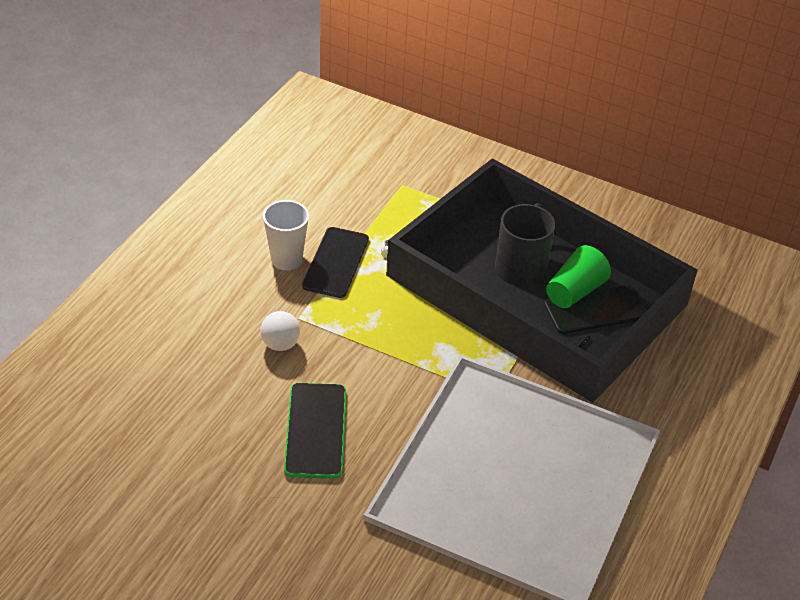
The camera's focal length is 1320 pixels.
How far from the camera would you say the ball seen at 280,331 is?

about 6.1 feet

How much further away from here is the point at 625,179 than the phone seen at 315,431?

about 1.7 feet

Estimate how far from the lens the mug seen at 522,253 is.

about 6.4 feet

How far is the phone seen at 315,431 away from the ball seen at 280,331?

about 0.5 feet

